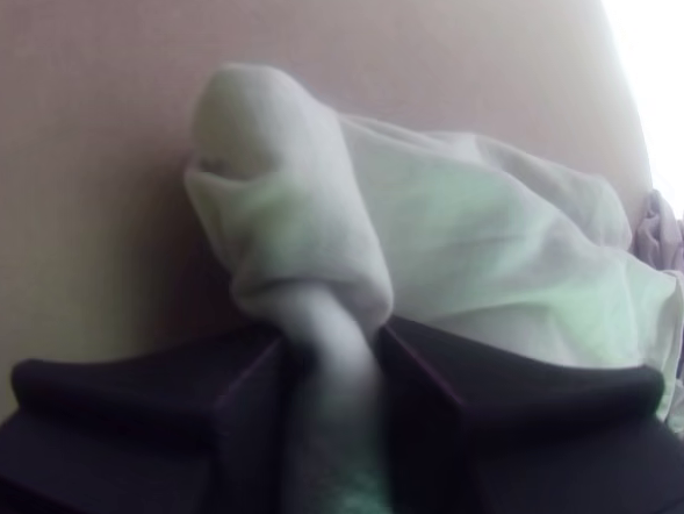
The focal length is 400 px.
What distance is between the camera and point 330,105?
12.6 cm

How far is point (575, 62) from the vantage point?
0.790ft

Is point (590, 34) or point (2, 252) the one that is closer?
point (2, 252)

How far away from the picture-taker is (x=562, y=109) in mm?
223

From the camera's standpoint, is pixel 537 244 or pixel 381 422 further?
pixel 537 244

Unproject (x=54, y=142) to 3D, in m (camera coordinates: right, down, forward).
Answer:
(-0.075, -0.027, 0.081)

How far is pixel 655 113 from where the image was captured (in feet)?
1.193

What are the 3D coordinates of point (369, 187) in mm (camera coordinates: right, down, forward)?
(8, -19, 107)

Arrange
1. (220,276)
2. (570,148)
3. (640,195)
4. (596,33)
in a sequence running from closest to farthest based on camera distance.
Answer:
1. (220,276)
2. (570,148)
3. (596,33)
4. (640,195)

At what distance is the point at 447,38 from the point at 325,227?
0.127m

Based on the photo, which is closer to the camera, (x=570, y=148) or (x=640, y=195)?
(x=570, y=148)

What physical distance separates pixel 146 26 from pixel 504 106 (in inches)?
6.62

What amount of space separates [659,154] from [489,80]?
0.403 meters

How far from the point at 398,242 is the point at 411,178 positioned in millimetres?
18

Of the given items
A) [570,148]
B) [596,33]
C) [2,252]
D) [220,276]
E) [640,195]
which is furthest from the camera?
[640,195]

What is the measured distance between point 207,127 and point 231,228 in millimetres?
25

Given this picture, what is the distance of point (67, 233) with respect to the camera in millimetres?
85

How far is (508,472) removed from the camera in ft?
0.120

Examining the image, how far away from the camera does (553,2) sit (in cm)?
22.4

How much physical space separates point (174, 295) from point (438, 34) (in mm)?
149

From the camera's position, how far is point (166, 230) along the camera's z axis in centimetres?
10.1

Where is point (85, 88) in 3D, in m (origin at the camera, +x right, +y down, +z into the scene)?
(-0.069, -0.043, 0.083)

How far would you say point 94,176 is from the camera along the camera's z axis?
3.47 inches
